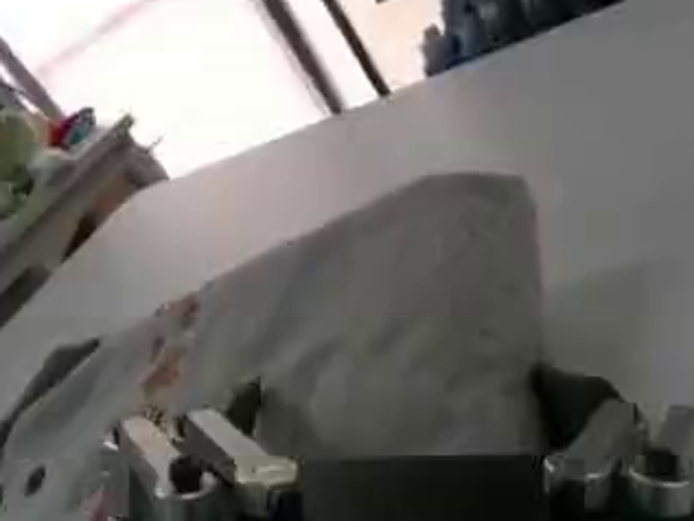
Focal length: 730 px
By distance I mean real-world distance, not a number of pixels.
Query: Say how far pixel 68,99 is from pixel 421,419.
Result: ~295.3 cm
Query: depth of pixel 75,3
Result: ~251.6 cm
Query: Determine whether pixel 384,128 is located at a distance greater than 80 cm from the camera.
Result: no
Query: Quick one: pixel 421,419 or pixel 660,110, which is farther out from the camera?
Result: pixel 660,110
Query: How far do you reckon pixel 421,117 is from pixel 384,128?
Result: ~3.3 cm
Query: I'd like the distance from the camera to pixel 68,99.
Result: ~286.3 cm
